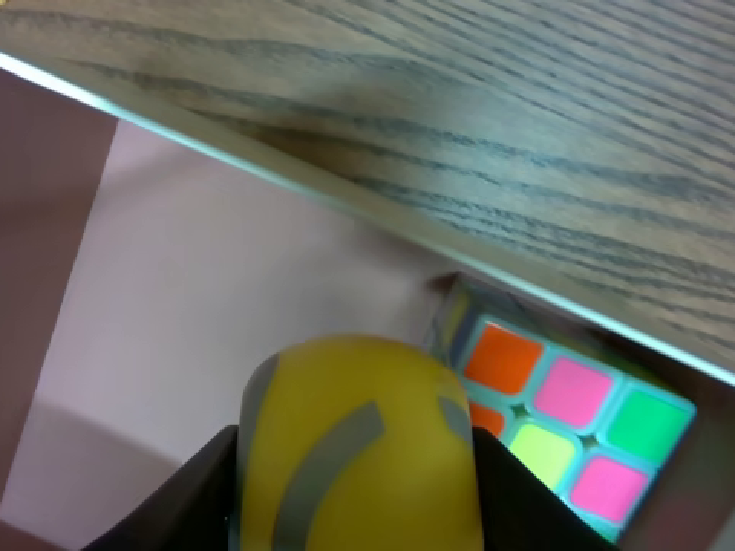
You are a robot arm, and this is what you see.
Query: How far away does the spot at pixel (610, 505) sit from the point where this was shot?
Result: Approx. 12.7 cm
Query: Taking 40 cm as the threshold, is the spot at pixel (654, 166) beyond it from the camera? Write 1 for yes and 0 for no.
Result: 0
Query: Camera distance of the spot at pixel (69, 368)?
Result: Approx. 19.3 cm
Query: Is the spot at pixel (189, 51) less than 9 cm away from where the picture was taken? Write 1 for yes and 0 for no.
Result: 0
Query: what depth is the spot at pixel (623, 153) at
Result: Approx. 16.6 cm
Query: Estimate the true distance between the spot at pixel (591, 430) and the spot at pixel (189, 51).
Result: Approx. 17.1 cm
